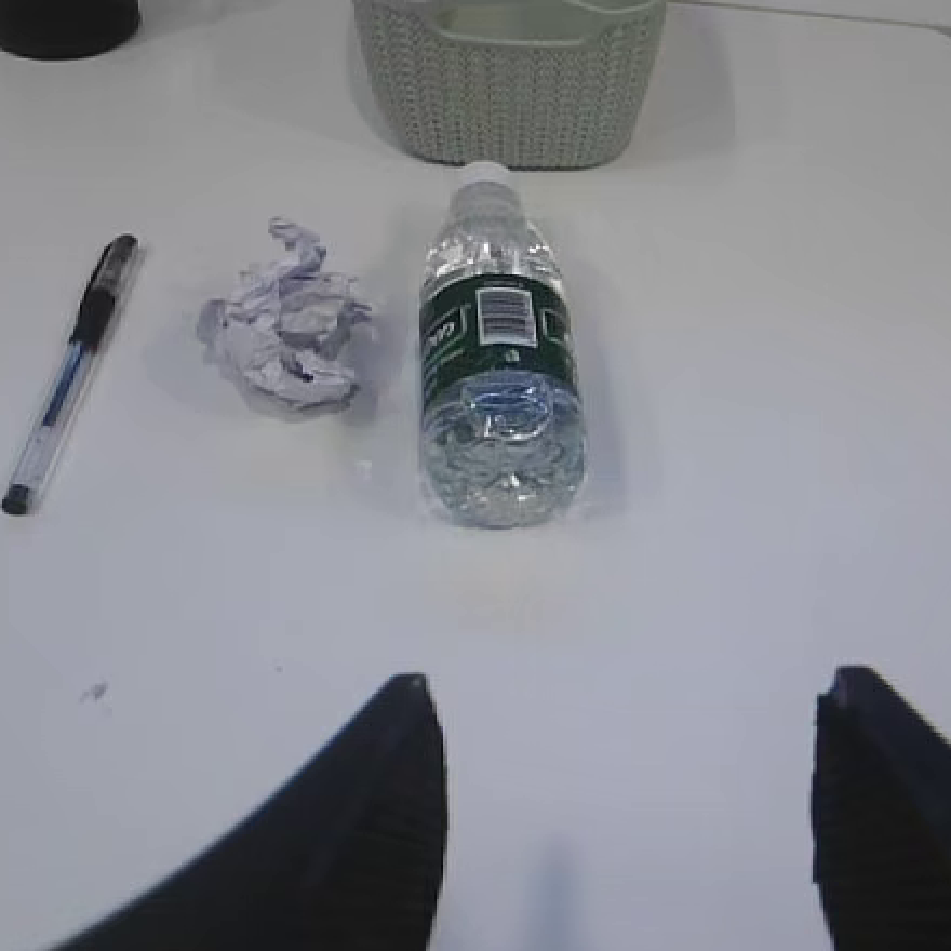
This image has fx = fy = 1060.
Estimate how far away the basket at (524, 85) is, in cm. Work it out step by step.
Real span ≈ 13.5 cm
Edges: (372, 84), (647, 84)
Apparent span = 647 - 372 = 275 px
Depth = focal length · real span / apparent span = 1060 · 13.5 / 275 = 52.0 cm
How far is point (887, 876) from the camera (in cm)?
9.4
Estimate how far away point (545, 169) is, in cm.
55.5
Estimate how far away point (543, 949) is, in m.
0.316
